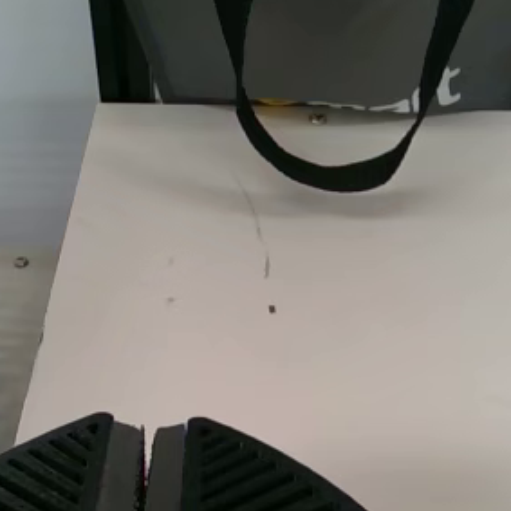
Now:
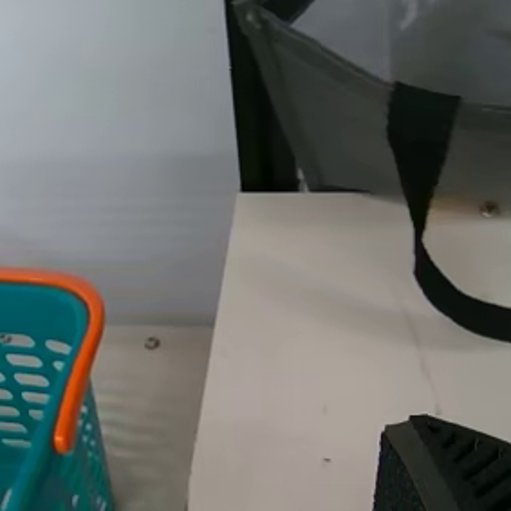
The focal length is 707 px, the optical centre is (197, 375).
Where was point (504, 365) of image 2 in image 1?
[325, 228]
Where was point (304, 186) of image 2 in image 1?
[158, 99]
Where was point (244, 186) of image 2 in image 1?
[103, 99]
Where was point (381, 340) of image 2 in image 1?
[222, 211]
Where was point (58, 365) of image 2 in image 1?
out of view
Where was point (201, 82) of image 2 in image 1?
[68, 23]
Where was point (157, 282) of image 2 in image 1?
[31, 231]
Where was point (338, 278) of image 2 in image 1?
[185, 167]
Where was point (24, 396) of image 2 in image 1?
out of view
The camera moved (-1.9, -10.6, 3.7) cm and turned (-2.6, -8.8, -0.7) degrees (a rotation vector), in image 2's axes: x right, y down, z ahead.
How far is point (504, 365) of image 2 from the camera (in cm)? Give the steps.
Match in image 1: (325, 228)
Lens distortion: small
Without the rotation = (325, 228) rotated by (2.6, 8.8, 0.7) degrees = (446, 190)
Parallax in y = 190 - 365 = -175 px
Pixels from centre = 190 - 375 = -185 px
Depth = (focal length * move down - pixels from centre * move ahead) / parallax = (707 * (-10.6) - (-185) * 3.7) / (-175) = (-7494.2 - (-684.5)) / (-175) = -6809.7 / (-175) = 38.9 cm
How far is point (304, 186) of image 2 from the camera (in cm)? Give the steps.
Match in image 1: (158, 99)
Lens distortion: small
Without the rotation = (158, 99) rotated by (2.6, 8.8, 0.7) degrees = (271, 60)
Parallax in y = 60 - 186 = -126 px
Pixels from centre = 60 - 375 = -315 px
Depth = (focal length * move down - pixels from centre * move ahead) / parallax = (707 * (-10.6) - (-315) * 3.7) / (-126) = (-7494.2 - (-1165.5)) / (-126) = -6328.7 / (-126) = 50.2 cm
